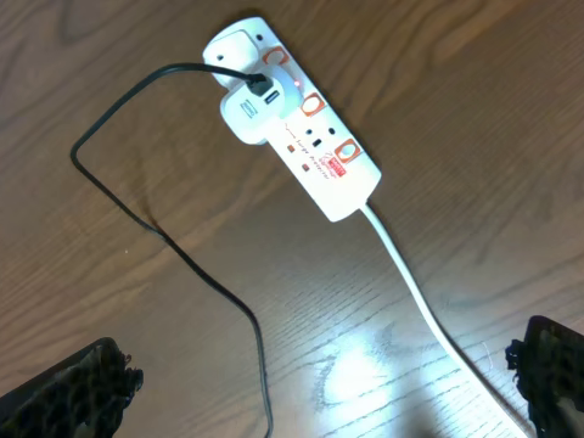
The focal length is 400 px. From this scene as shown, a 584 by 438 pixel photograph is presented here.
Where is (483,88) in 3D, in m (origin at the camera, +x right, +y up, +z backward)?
(0.180, 0.122, -0.359)

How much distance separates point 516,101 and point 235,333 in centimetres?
36.4

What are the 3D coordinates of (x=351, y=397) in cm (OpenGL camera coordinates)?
(6.3, -18.9, -41.6)

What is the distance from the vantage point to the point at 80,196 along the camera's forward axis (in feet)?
1.44

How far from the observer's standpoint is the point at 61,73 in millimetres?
426

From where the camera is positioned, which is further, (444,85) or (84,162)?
(84,162)

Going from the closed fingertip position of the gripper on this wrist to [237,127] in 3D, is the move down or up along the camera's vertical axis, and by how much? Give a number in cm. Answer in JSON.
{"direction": "up", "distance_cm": 11.3}

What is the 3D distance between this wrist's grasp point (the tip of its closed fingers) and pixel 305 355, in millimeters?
342

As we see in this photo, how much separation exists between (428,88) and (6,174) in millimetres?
461

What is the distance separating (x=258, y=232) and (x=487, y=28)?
0.959 ft

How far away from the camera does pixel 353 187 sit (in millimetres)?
363

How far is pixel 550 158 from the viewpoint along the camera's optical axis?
0.36 metres

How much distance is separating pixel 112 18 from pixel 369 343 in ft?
1.40

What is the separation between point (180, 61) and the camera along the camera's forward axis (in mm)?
403

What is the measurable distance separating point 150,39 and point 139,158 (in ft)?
0.40

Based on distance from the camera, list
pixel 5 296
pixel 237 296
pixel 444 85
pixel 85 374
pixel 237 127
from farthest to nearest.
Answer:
pixel 5 296 → pixel 237 296 → pixel 444 85 → pixel 237 127 → pixel 85 374

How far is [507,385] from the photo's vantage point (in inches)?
15.24

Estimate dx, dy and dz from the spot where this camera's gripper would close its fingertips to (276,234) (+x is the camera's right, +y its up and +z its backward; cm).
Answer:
(-1.9, 1.9, -31.3)

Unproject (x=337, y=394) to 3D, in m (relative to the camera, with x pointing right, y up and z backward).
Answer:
(0.049, -0.187, -0.418)

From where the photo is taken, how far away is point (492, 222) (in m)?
0.37

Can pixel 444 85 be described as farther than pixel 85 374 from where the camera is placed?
Yes

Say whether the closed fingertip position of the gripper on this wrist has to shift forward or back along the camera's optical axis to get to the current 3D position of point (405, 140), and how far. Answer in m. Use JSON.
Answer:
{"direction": "forward", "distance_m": 0.282}

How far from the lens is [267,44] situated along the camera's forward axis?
363 millimetres

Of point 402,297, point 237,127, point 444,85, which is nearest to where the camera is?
point 237,127

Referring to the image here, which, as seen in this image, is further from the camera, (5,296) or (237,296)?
(5,296)

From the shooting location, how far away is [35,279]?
0.46m

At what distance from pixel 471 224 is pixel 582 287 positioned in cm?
12.2
